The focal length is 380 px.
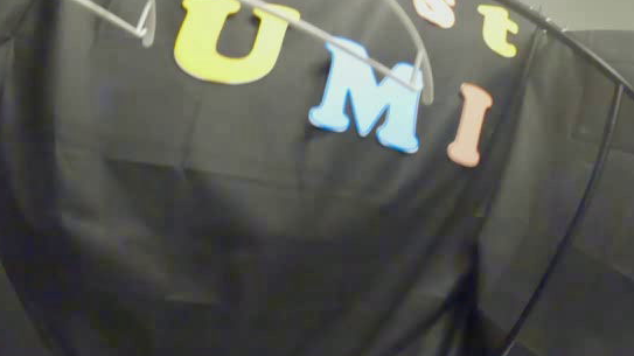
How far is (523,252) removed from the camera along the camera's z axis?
1004 mm

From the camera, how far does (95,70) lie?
824 millimetres

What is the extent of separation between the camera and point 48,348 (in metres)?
0.831

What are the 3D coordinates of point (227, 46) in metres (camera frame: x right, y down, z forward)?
(-0.228, -0.413, 0.932)

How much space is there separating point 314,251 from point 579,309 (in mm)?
931

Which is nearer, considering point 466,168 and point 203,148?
point 203,148

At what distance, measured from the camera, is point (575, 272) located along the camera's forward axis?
101.8 cm

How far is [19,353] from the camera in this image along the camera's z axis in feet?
2.456

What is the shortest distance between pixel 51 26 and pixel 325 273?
1.137 meters

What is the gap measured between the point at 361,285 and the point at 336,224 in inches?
9.12

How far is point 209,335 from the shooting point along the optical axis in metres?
0.894

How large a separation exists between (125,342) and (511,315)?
1.184 m

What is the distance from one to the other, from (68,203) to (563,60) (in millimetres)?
1692

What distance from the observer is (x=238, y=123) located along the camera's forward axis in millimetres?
897

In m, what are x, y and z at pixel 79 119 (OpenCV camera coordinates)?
(-0.591, -0.201, 0.810)

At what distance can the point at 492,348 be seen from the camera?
1012 mm

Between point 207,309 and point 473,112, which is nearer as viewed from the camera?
point 207,309

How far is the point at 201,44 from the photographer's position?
894 mm

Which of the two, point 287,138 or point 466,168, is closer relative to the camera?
point 287,138

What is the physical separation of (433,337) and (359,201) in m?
0.681

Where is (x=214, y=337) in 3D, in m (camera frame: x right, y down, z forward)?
(-0.280, 0.488, 0.898)
